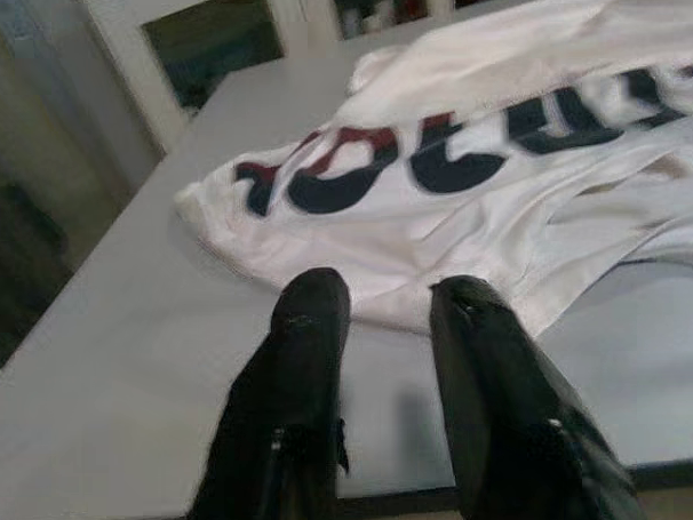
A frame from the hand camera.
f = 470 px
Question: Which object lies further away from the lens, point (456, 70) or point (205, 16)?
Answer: Point (205, 16)

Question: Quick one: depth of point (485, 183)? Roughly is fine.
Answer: 27 centimeters

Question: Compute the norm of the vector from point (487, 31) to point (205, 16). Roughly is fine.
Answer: 63 centimeters

